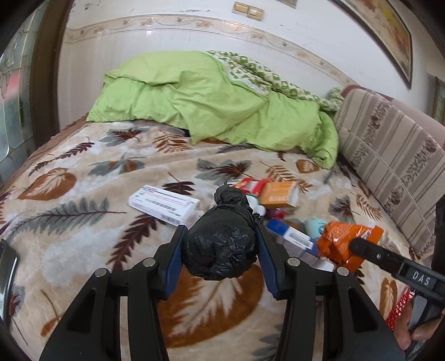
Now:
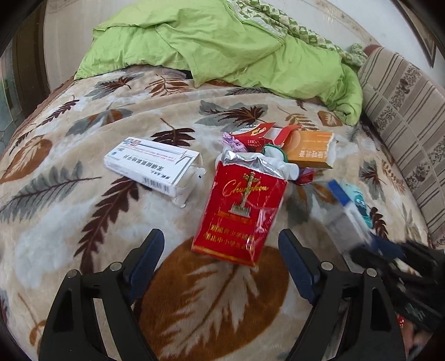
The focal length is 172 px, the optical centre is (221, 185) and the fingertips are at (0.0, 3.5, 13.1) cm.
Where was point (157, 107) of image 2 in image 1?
[164, 162]
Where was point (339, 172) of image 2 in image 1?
[310, 211]
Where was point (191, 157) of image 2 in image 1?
[194, 203]
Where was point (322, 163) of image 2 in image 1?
[286, 204]
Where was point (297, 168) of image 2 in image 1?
[264, 210]
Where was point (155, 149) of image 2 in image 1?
[167, 196]
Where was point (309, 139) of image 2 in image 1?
[276, 188]
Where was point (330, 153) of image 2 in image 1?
[292, 196]
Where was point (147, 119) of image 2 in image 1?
[158, 172]
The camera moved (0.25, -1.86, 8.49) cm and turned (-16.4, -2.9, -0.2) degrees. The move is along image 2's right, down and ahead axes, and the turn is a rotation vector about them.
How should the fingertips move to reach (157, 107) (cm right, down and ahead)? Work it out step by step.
Match in image 1: (164, 162)
Lens distortion: too large to triangulate
Depth ≈ 27.6 cm
Right of the camera ≈ -11.9 cm
Down from the camera ≈ -14.3 cm
From the fingertips = (right, down, depth) - fingertips = (-11.9, -14.3, 27.6) - (0.0, 3.5, 13.1) = (-11.9, -17.8, 14.5) cm
Between the fingers? no
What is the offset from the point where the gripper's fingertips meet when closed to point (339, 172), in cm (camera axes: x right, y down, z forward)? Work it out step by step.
Match in image 1: (310, 211)
Lens distortion: too large to triangulate
Depth ≈ 26.6 cm
Right of the camera ≈ 22.1 cm
Down from the camera ≈ -2.3 cm
From the fingertips = (right, down, depth) - fingertips = (22.1, -2.3, 26.6) - (0.0, 3.5, 13.1) = (22.1, -5.8, 13.5) cm
Between the fingers? no
